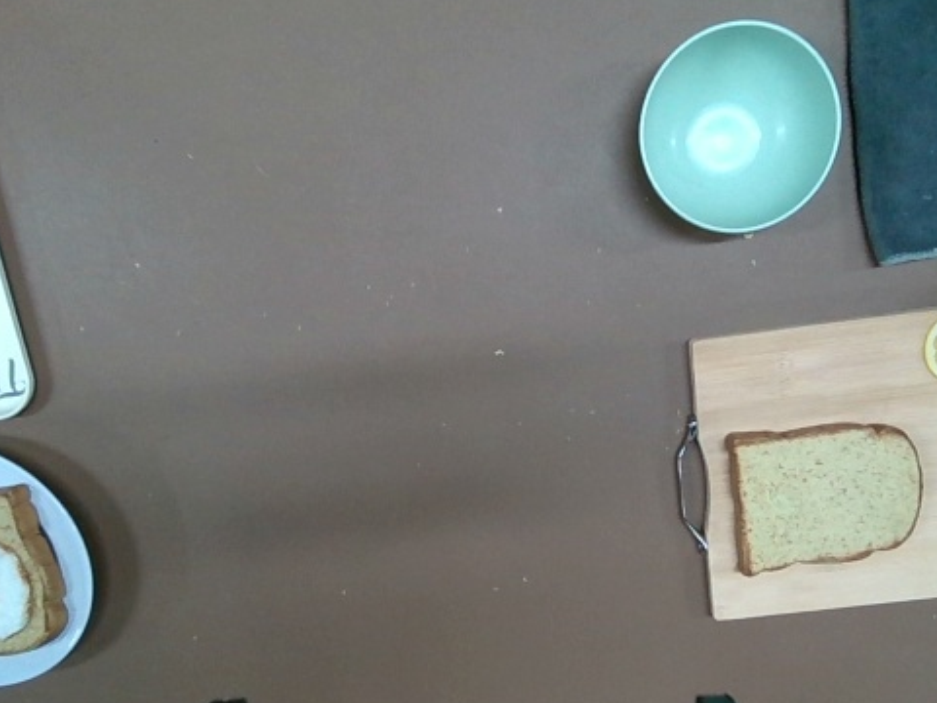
**Question:** Using clock directions with 12 straight ahead, is the cutting board at x=848, y=372 nearer 9 o'clock or 3 o'clock for someone behind the camera facing the same way?
**Answer:** 3 o'clock

**Question:** Would pulling the cutting board at x=848, y=372 to the right bring it closer to the centre of the photo?
**Answer:** no

